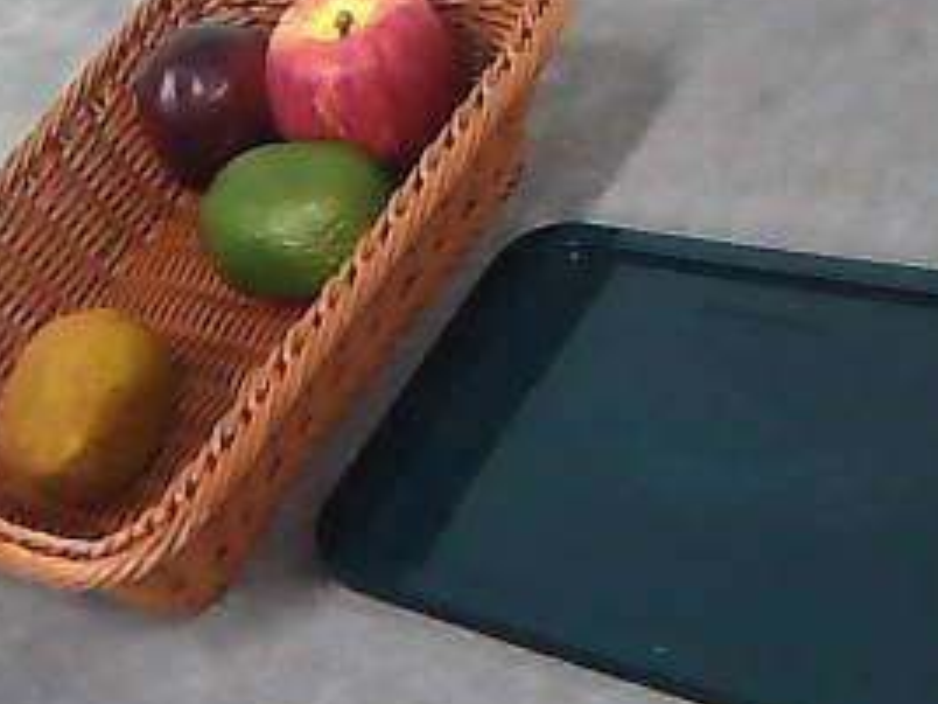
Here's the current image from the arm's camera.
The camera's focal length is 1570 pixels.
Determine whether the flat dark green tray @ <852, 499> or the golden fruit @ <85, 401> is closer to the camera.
flat dark green tray
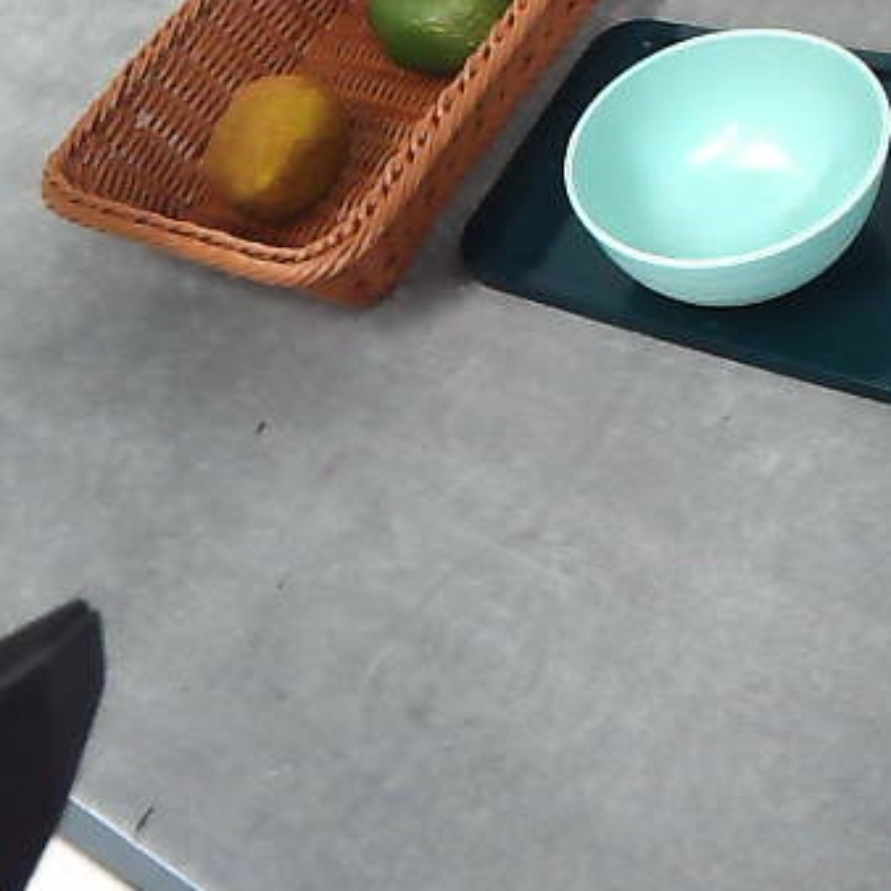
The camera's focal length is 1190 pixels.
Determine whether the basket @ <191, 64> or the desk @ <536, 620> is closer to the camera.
desk
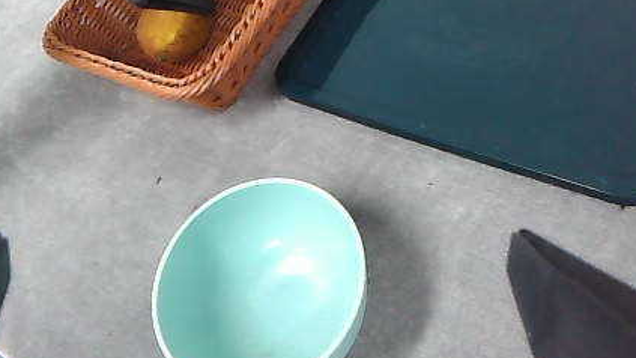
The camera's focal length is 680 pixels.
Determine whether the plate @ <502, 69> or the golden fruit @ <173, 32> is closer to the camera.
plate
